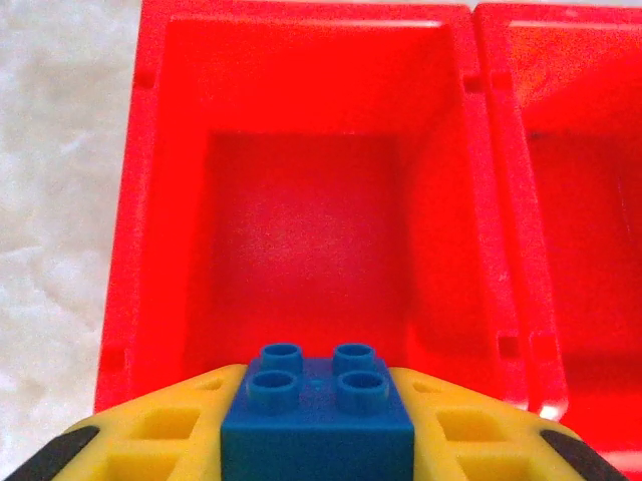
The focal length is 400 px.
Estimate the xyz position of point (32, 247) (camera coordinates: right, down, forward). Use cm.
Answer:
(-14.0, 0.2, 19.4)

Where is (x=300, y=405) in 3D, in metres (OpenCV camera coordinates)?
(-0.002, 0.029, 0.070)

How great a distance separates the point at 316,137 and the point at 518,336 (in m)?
0.141

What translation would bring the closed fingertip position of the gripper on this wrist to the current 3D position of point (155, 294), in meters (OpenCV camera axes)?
(-0.053, -0.018, 0.035)

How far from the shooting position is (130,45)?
22.5 centimetres

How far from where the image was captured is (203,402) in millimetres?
72

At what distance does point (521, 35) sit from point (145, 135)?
142mm

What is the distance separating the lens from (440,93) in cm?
15.3

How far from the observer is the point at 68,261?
0.193m

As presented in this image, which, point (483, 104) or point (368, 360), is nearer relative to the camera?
point (368, 360)

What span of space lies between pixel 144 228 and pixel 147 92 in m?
0.046

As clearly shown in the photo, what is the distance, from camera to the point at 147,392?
4.70 inches

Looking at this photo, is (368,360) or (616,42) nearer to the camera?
(368,360)

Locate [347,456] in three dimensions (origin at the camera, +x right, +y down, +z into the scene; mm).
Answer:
(5, 35, 64)

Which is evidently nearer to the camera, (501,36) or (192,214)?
(501,36)

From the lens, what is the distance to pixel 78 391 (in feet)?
0.585

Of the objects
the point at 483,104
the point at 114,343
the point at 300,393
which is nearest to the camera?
the point at 300,393

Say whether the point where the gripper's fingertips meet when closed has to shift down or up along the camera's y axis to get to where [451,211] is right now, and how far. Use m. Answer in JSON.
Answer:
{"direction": "up", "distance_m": 0.046}

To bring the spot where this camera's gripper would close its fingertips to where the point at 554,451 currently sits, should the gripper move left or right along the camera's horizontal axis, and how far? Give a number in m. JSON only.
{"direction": "right", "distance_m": 0.035}

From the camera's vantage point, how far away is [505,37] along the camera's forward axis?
141 millimetres

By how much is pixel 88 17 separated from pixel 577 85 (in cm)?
26.4

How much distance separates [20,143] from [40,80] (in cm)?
3.9

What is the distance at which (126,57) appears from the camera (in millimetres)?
223

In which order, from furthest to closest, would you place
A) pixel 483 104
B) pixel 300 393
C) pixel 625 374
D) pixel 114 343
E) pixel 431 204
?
pixel 625 374, pixel 431 204, pixel 483 104, pixel 114 343, pixel 300 393

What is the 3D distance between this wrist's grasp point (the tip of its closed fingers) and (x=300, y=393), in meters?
0.019

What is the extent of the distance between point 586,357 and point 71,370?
244 millimetres

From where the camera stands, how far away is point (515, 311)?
0.382ft
